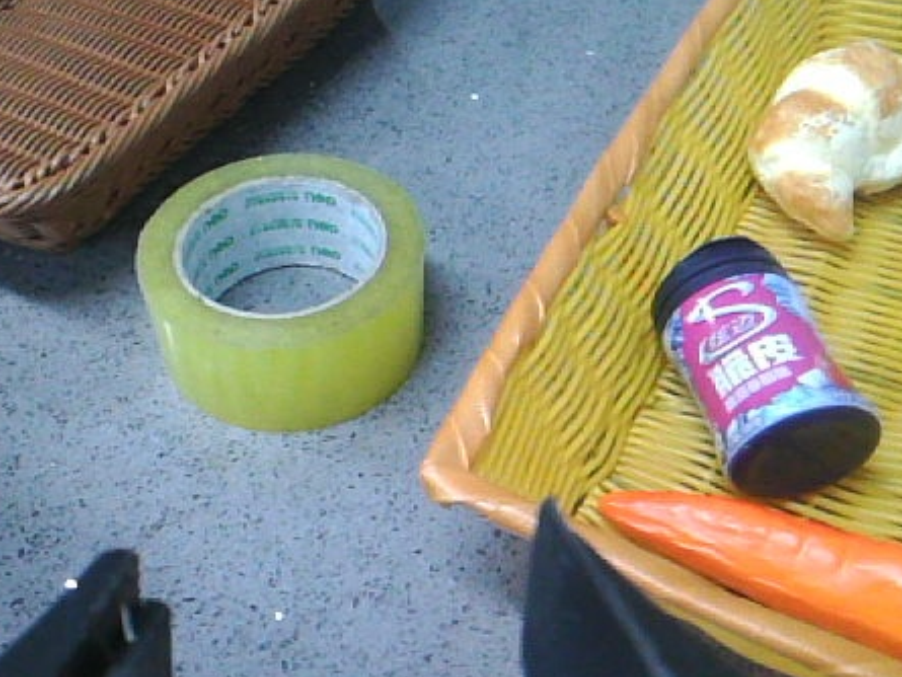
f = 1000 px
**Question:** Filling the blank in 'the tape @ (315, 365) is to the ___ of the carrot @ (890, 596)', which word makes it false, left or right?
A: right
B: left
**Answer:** A

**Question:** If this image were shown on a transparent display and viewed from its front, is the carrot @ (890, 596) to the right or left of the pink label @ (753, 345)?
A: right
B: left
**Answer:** A

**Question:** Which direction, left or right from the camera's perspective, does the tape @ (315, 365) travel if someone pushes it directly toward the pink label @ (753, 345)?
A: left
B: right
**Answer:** B

